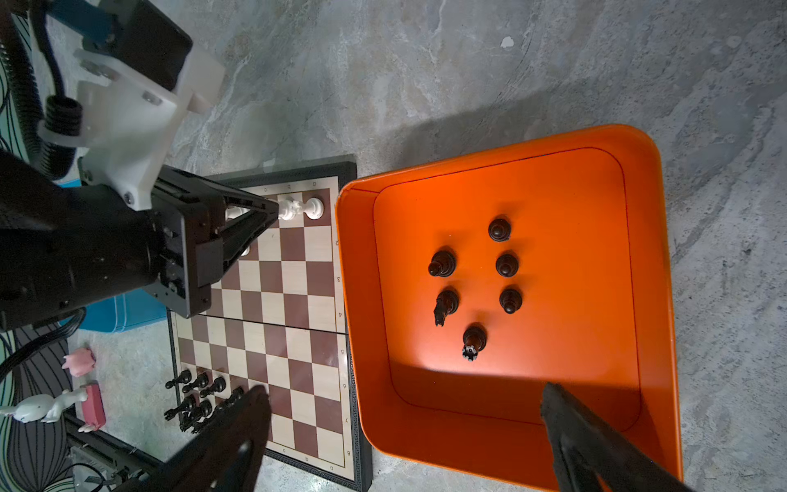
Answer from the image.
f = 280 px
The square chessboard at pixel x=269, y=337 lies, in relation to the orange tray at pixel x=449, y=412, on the left side of it in the image.
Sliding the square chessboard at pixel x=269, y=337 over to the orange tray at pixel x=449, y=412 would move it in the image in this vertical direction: down.
